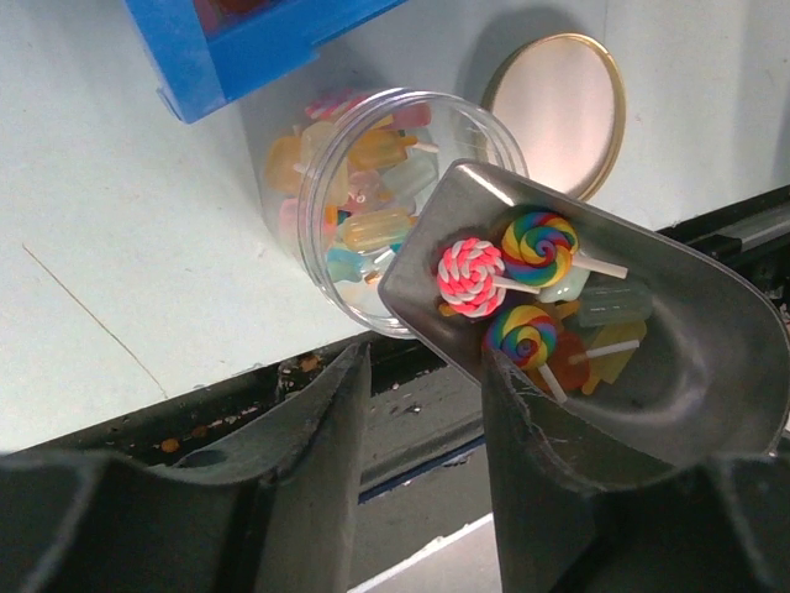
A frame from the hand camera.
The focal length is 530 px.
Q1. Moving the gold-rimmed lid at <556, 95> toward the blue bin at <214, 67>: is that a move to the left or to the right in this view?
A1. Left.

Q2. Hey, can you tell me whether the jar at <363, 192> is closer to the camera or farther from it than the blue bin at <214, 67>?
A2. Farther.

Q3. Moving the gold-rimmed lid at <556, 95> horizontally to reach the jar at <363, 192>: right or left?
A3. Left.

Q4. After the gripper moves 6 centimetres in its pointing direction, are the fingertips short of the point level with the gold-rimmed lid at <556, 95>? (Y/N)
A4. Y.

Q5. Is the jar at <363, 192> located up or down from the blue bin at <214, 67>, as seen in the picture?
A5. Down.

